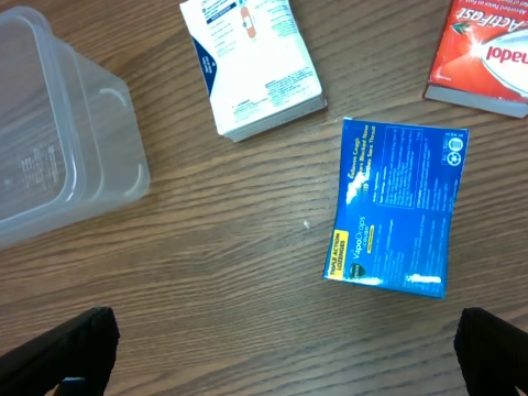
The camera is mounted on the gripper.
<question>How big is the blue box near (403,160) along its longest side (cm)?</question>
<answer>That's around 11cm.</answer>
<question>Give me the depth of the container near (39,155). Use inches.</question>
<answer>About 13in.</answer>
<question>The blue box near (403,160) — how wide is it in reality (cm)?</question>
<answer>7cm wide.</answer>
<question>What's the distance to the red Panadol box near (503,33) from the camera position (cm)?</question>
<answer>Roughly 22cm from the viewpoint.</answer>
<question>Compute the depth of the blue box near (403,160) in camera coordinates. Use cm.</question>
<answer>Estimated at 23cm.</answer>
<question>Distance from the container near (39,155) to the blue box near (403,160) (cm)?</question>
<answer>Around 33cm, point to point.</answer>
